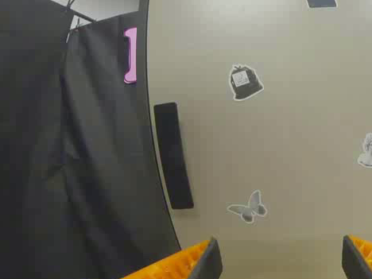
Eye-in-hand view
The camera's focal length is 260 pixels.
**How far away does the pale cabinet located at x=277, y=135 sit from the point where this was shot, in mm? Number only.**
317

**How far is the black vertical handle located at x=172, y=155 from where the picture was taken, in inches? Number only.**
14.0

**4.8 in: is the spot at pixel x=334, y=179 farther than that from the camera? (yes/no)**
yes

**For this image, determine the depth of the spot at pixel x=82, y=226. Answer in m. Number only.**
1.005

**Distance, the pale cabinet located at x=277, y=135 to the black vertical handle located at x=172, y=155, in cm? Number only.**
14.2

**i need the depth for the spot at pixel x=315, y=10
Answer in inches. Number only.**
11.5

